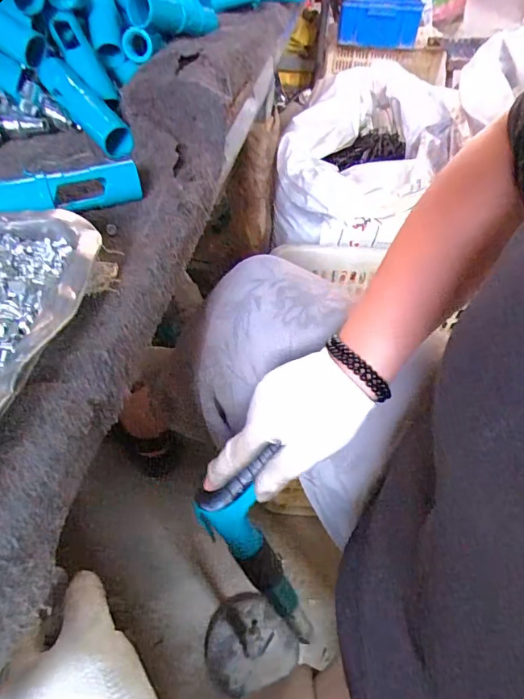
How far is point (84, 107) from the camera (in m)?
0.398
